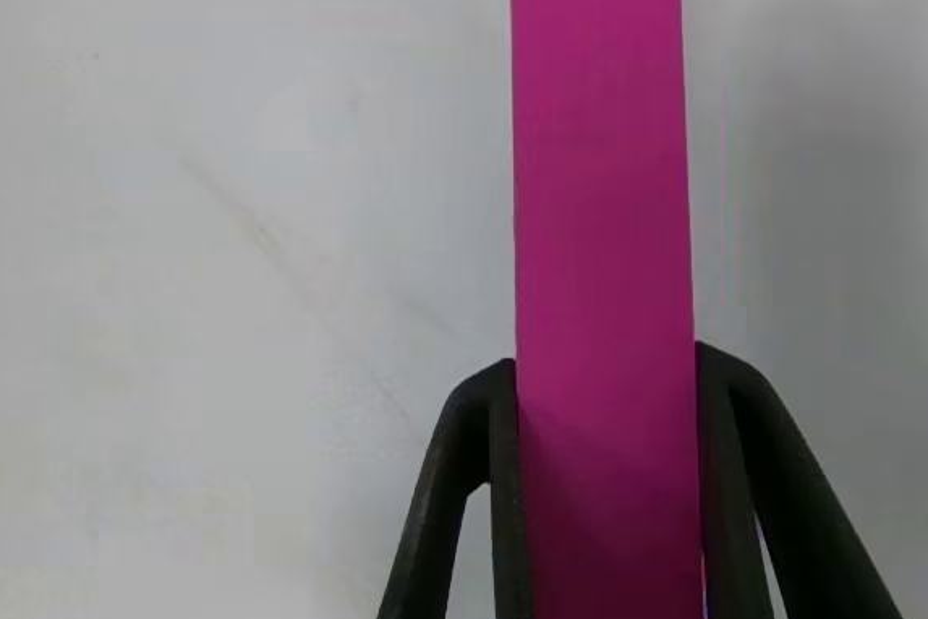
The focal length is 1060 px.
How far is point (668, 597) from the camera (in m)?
0.117
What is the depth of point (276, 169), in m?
0.176
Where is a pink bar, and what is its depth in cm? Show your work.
Pixel: (603, 243)
Edge pixels: (515, 373), (696, 366)
Size in pixels = sqrt((696 - 515)**2 + (373 - 366)**2) = 181 px
Real size ~ 2.0 cm
Distance from the camera = focal length * real size / size in pixels = 1060 * 2.0 / 181 = 11.7 cm
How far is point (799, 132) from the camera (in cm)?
17.2
